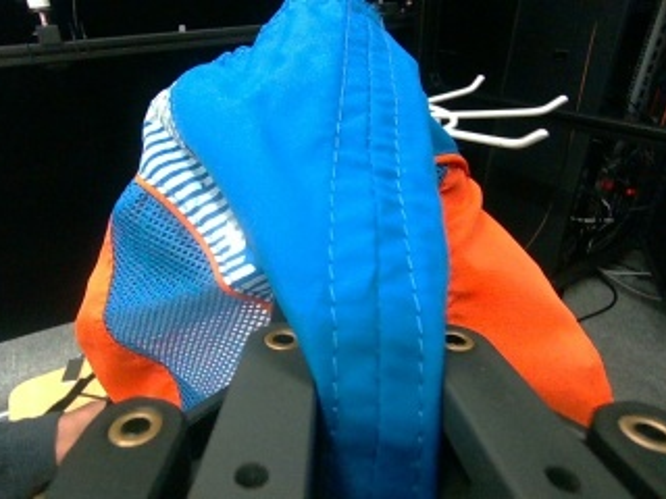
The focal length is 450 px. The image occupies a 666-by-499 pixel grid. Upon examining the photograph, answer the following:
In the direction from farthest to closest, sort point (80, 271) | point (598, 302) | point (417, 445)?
point (598, 302)
point (80, 271)
point (417, 445)

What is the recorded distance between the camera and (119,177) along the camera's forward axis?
1442mm

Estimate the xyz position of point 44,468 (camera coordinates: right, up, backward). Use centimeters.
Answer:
(-29.9, -22.9, -44.2)

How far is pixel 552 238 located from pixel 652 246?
482mm

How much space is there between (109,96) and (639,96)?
6.255 feet

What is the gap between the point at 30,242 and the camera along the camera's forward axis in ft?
4.567

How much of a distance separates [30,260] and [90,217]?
0.246 m

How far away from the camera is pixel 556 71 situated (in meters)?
1.439

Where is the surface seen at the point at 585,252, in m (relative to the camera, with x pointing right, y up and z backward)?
(1.027, -0.013, -1.925)

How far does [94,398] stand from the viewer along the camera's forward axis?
19.73 inches

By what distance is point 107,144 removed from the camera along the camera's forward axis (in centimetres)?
137.2

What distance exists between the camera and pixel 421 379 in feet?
0.231

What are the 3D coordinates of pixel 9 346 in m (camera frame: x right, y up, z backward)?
(-1.211, -0.363, -1.585)

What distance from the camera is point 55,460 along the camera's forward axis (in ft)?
1.459

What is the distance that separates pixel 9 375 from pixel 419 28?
5.776 feet

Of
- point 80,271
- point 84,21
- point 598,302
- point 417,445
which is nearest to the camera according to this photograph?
point 417,445

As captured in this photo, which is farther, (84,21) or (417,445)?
(84,21)

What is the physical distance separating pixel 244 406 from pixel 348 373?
0.055 feet

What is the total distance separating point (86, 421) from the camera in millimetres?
472

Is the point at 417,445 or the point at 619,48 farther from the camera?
the point at 619,48

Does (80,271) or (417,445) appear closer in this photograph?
(417,445)

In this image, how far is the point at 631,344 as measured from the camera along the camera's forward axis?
1613 millimetres
